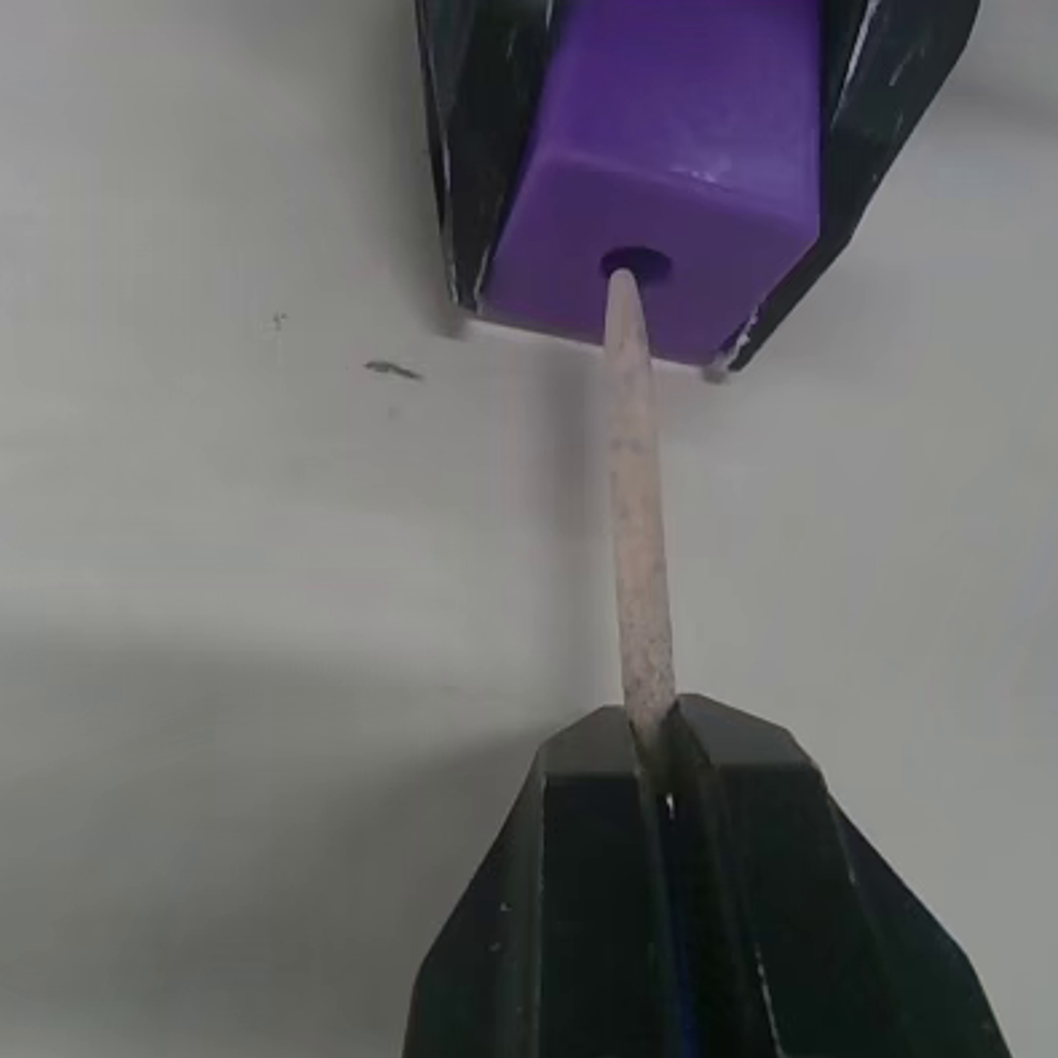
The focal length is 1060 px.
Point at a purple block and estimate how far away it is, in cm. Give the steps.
Pixel: (676, 140)
Edges: (533, 131), (818, 197)
Size in pixels = √((818 − 533)² + (197 − 131)²) = 293 px
Real size ≈ 2.7 cm
Depth = focal length × real size ÷ size in pixels = 1060 × 2.7 ÷ 293 = 9.8 cm
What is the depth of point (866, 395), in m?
0.133
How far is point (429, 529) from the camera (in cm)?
11.4
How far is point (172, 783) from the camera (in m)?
0.101
